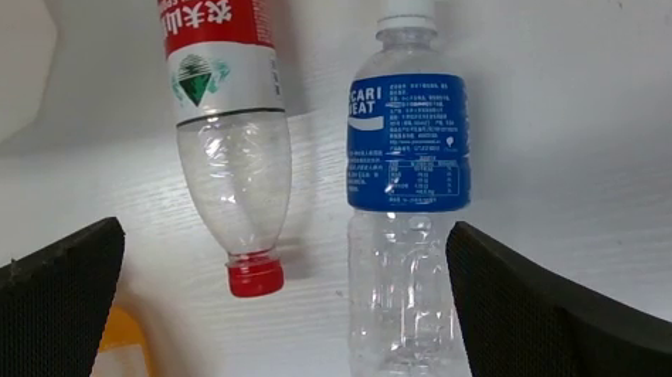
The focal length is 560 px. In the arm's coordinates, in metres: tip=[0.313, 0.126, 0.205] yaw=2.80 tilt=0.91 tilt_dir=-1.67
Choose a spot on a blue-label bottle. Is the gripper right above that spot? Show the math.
Blue-label bottle: pixel (406, 160)
Going straight down, the gripper lands at: (374, 199)
Error right in the image ≈ 0.016 m
Error up in the image ≈ 0.021 m
Image right, in the arm's axes = (cos(yaw), sin(yaw)) = (cos(2.80), sin(2.80)) = (-0.942, 0.335)
Image up, in the arm's axes = (-sin(yaw), cos(yaw)) = (-0.335, -0.942)
Move = error right × image right + error up × image up = 0.016 × (-0.942, 0.335) + 0.021 × (-0.335, -0.942) = (-0.022, -0.014) m
Target = tip + move = (0.313, 0.126) + (-0.022, -0.014) = (0.291, 0.112) m
Length of the move = √((-0.022)² + (-0.014)²) = 0.026 m
Lined up (within 0.02 m)? 0.026 ≥ 0.02, so no
